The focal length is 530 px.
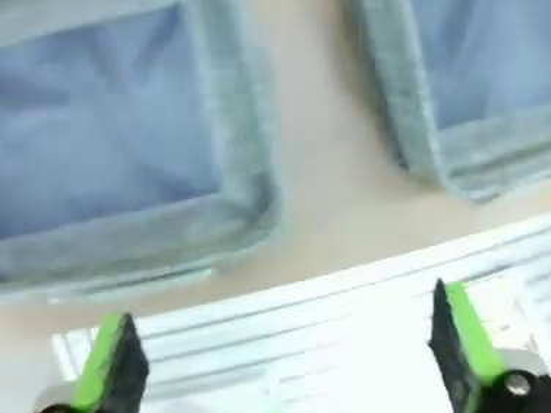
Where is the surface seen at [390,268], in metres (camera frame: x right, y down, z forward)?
(0.130, 0.071, 0.589)

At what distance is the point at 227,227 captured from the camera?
0.411 m

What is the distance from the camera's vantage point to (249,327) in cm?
58.0

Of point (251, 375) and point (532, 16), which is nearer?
point (532, 16)

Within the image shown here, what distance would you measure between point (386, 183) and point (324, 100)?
0.086 metres

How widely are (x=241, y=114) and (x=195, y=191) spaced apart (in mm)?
70

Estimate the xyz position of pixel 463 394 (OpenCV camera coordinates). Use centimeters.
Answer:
(4.3, 4.3, 11.1)

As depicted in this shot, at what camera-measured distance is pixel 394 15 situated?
0.316m

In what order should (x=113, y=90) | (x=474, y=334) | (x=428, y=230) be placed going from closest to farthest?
(x=474, y=334) < (x=113, y=90) < (x=428, y=230)

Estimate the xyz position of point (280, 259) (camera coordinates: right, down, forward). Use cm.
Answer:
(0.4, 4.4, 43.6)

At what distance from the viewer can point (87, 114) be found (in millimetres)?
395

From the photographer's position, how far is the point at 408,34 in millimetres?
310

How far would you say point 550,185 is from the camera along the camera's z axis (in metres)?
0.452

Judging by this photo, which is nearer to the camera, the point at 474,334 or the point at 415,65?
the point at 474,334

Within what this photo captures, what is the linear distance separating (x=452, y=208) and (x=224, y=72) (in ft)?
0.737

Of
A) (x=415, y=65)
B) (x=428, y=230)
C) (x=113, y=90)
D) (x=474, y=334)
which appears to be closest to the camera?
(x=474, y=334)

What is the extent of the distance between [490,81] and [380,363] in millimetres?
348

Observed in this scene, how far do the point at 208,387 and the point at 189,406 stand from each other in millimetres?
32

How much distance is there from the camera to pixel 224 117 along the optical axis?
40.4 centimetres

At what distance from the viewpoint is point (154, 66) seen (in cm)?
39.5

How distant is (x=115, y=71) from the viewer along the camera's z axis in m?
0.392

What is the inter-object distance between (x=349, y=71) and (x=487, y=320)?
0.333m

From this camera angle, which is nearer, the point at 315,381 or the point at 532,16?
the point at 532,16
